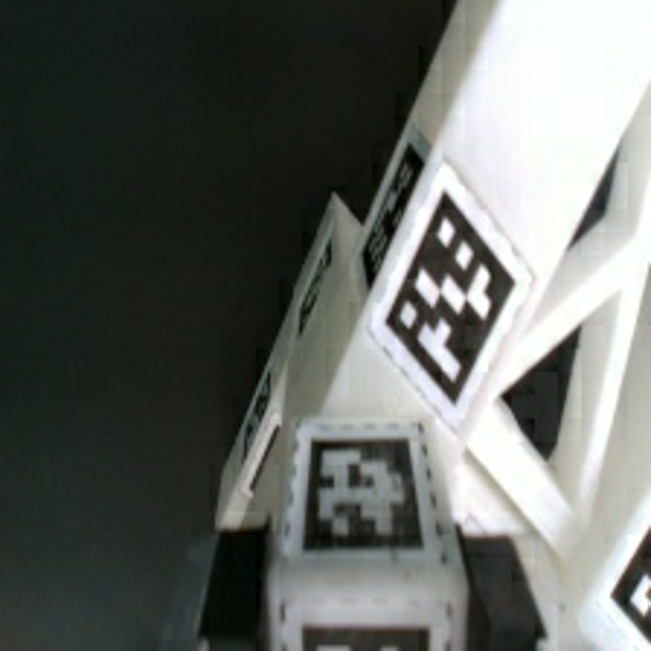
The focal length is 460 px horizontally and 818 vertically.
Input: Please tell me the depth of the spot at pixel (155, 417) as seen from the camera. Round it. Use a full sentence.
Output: The range from the camera to the spot at pixel (155, 417) is 21 centimeters.
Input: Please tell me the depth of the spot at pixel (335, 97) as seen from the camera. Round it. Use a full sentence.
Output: The range from the camera to the spot at pixel (335, 97) is 19 centimeters.
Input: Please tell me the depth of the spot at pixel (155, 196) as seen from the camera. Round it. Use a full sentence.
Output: The range from the camera to the spot at pixel (155, 196) is 19 centimeters.
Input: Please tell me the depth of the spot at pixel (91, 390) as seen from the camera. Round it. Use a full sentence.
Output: The range from the camera to the spot at pixel (91, 390) is 21 centimeters.
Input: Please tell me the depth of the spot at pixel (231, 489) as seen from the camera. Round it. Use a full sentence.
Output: The range from the camera to the spot at pixel (231, 489) is 19 centimeters.
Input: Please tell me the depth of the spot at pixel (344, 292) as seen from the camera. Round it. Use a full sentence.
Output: The range from the camera to the spot at pixel (344, 292) is 12 centimeters.
